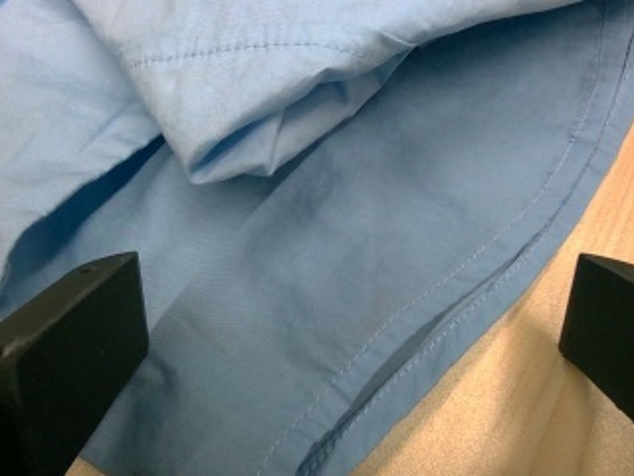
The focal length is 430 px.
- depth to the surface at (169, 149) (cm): 11.6
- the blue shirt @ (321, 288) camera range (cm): 10.0
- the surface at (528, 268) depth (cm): 10.3
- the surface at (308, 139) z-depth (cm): 10.1
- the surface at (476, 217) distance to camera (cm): 11.0
